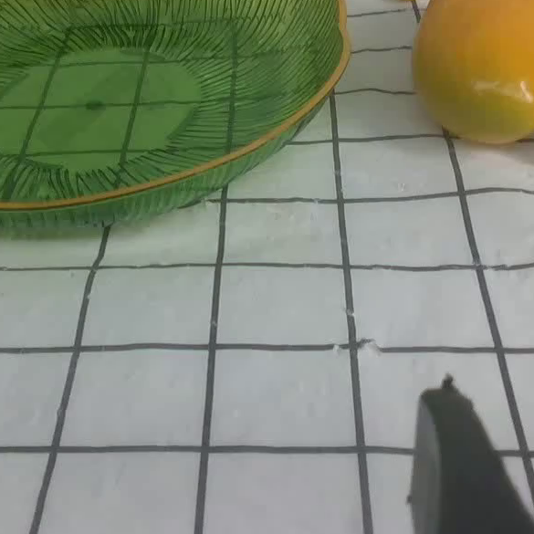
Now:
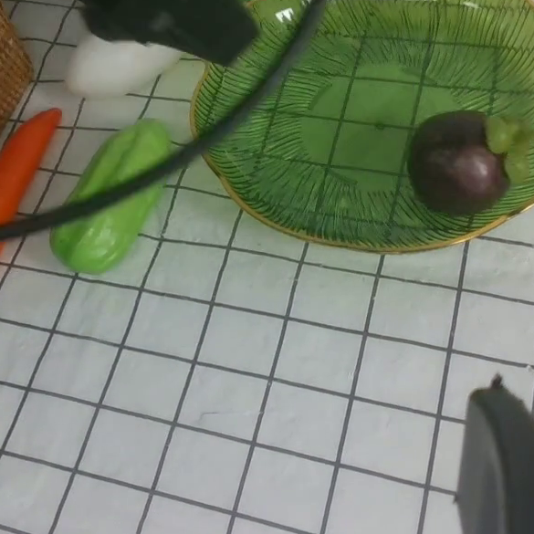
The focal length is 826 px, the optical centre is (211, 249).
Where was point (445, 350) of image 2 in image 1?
[207, 347]
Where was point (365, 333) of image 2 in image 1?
[76, 348]
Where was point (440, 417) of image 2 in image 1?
[208, 449]
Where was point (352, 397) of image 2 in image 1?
[56, 449]
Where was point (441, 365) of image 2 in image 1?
[202, 370]
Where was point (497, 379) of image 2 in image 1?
[291, 373]
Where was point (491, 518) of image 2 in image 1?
on the gripper
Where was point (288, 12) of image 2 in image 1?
out of view
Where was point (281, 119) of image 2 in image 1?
out of view
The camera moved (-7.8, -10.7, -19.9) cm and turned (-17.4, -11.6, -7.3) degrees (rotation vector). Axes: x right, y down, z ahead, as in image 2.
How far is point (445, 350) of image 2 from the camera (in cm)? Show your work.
In image 1: (207, 347)
Lens distortion: small
Corrected for the turn = (207, 347) rotated by (17.4, 11.6, 7.3) degrees = (382, 103)
Parallax in y = 103 − 350 = -247 px
Pixels from centre = 103 − 249 = -146 px
Depth = (focal length × move down − pixels from centre × move ahead) / parallax = (826 × (-10.7) − (-146) × (-19.9)) / (-247) = (-8838.2 − 2905.4) / (-247) = -11743.6 / (-247) = 47.5 cm
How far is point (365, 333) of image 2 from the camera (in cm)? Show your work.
In image 1: (76, 348)
Lens distortion: small
Corrected for the turn = (76, 348) rotated by (17.4, 11.6, 7.3) degrees = (249, 88)
Parallax in y = 88 − 333 = -245 px
Pixels from centre = 88 − 249 = -161 px
Depth = (focal length × move down − pixels from centre × move ahead) / parallax = (826 × (-10.7) − (-161) × (-19.9)) / (-245) = (-8838.2 − 3203.9) / (-245) = -12042.1 / (-245) = 49.2 cm
